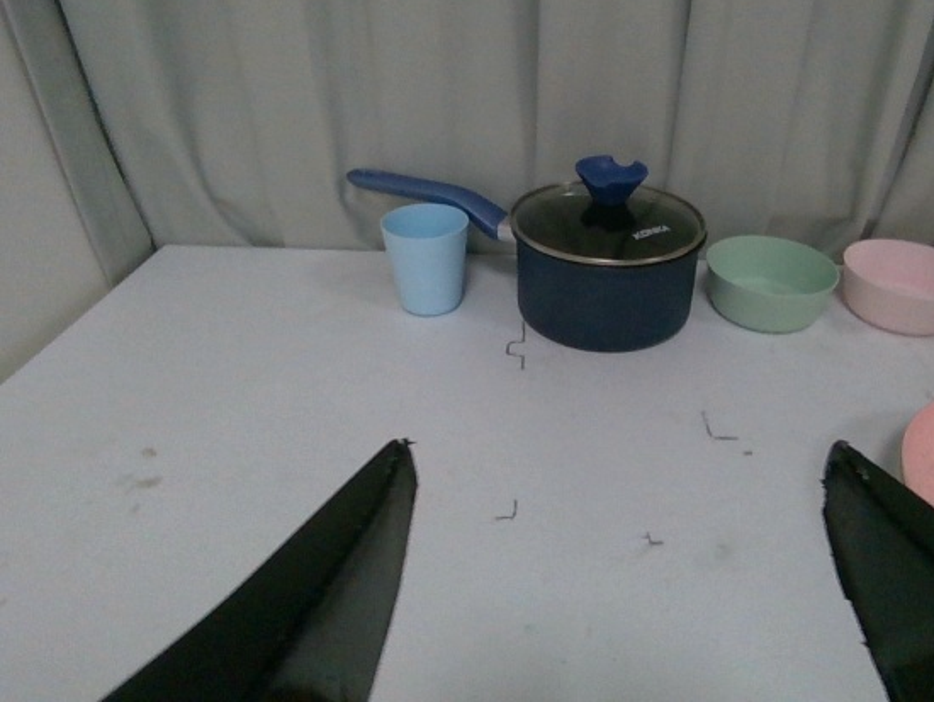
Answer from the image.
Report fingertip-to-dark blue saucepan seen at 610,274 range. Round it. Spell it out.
Forty-three centimetres
